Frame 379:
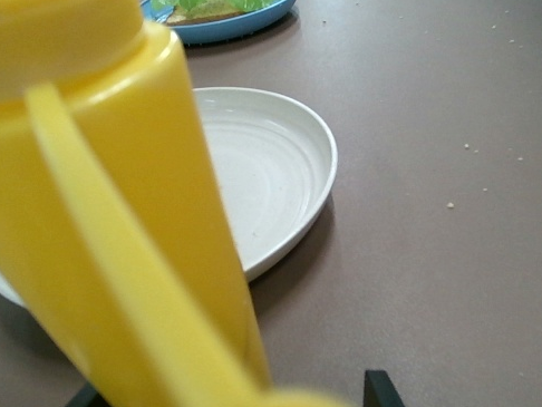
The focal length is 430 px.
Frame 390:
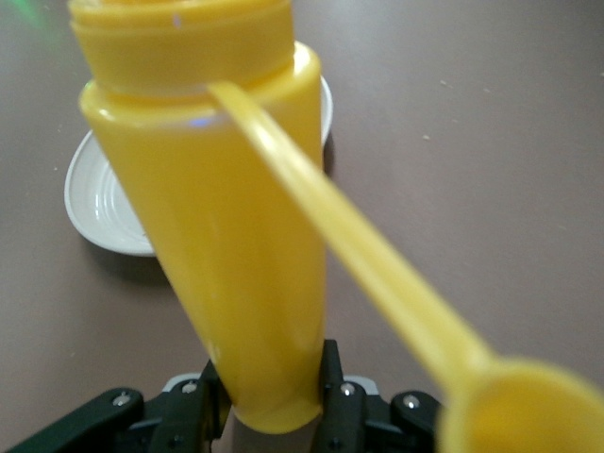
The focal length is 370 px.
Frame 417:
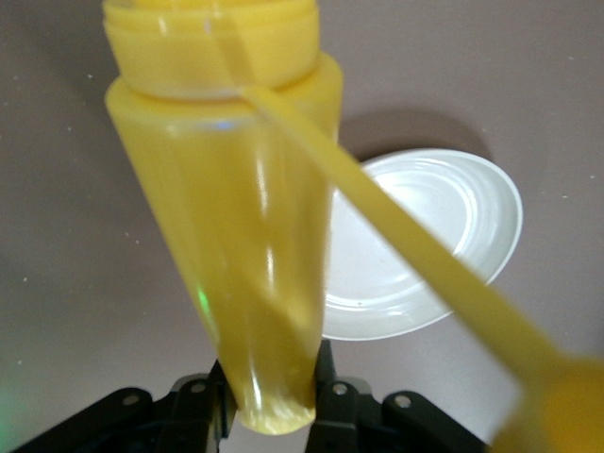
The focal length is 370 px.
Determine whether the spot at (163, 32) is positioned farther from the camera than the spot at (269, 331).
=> No
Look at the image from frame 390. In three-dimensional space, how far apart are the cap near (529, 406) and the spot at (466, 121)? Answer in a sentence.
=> Measured point to point, the cap near (529, 406) and the spot at (466, 121) are 20.0 cm apart.
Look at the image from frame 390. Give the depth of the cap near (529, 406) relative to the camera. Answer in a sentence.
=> The camera's distance to the cap near (529, 406) comes out to 9.1 cm.
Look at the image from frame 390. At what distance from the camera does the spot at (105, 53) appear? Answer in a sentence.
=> The estimated depth of the spot at (105, 53) from the camera is 6.4 cm.
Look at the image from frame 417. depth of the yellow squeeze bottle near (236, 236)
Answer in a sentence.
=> As far as I can tell, the yellow squeeze bottle near (236, 236) is 8.9 cm from the camera.
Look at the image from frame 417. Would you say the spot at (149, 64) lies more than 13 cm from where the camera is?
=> No
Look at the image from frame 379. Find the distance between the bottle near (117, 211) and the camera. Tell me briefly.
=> The depth at the bottle near (117, 211) is 7.3 cm.
